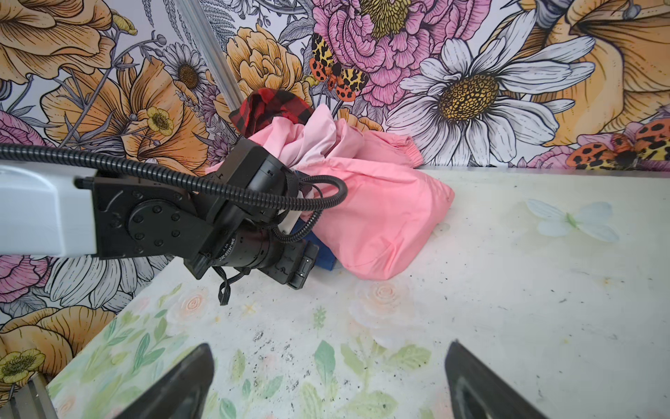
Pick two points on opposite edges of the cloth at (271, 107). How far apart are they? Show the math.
Actual span: about 19.1 cm
Edge pixels: (230, 118), (303, 100)
Span in pixels = sqrt((303 - 230)^2 + (118 - 100)^2) = 75 px
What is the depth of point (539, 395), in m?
0.246
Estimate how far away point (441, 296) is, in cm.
34.5
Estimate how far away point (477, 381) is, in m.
0.071
